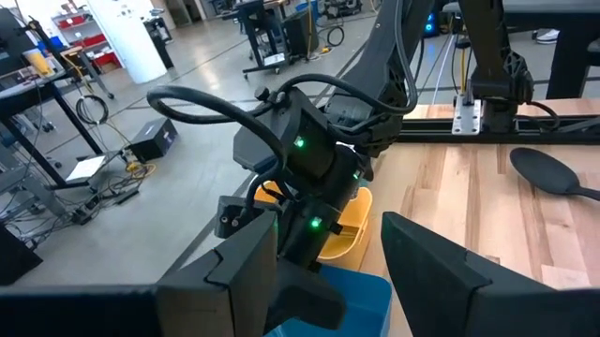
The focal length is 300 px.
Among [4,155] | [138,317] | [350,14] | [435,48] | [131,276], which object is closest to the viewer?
[138,317]

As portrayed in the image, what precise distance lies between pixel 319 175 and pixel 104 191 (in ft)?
10.180

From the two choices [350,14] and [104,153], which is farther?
[350,14]

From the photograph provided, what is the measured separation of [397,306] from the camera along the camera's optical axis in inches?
15.18

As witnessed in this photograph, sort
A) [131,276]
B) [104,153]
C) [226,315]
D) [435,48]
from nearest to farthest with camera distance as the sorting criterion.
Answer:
[226,315], [131,276], [104,153], [435,48]

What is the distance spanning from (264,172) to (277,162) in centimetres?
1.9

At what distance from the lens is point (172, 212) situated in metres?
2.281

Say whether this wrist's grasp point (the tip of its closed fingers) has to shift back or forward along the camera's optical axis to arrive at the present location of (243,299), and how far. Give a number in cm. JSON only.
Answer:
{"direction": "back", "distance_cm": 4.3}

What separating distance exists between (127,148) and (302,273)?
3377 millimetres

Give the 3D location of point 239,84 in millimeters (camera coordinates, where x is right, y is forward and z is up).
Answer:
(-890, 4279, 1223)

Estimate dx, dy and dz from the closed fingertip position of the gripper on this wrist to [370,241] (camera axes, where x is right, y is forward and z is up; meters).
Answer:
(0.097, 0.369, -0.092)

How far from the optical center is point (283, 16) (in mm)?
4418

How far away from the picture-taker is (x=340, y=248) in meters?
0.469

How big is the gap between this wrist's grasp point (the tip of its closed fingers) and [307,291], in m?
0.127

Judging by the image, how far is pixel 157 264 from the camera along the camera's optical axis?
1.877 meters

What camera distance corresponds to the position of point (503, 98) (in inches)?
21.12

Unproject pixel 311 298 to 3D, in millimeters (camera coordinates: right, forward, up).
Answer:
(7, 219, -92)

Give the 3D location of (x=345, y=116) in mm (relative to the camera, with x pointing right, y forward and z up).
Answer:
(42, 300, 54)

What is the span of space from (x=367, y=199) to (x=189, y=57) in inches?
250.39

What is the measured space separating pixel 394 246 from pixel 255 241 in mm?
44

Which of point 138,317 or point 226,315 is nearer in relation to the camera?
point 138,317

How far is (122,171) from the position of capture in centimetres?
300.3

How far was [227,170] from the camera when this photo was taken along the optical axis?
258.9 centimetres

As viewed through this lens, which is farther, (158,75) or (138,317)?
(158,75)

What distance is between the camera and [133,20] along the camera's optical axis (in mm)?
4990

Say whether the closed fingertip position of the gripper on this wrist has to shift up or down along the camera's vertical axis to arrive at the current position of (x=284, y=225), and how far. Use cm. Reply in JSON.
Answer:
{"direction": "down", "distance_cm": 3.1}

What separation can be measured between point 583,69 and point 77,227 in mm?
3099
